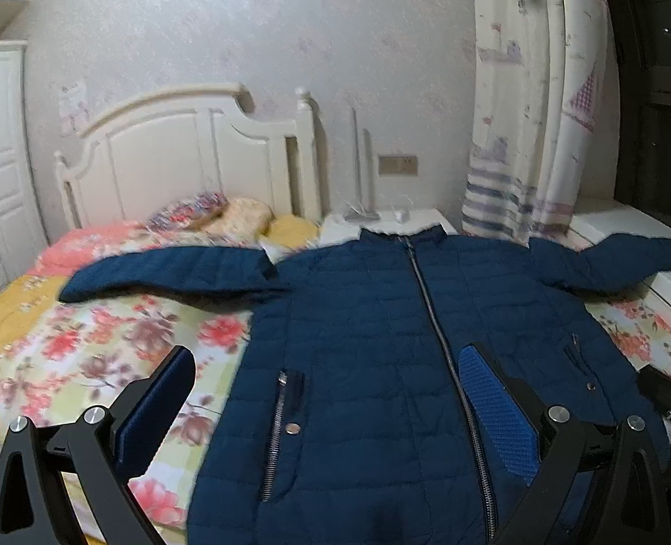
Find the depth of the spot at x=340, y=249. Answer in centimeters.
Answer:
about 66.3 cm
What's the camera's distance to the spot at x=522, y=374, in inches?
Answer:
about 12.4 in
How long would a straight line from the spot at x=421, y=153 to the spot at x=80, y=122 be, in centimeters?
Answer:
about 186.3 cm
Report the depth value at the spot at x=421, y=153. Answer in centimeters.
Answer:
about 129.1 cm
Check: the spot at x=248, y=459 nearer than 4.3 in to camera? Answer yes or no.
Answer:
no
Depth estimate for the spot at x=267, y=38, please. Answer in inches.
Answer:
about 41.9 in
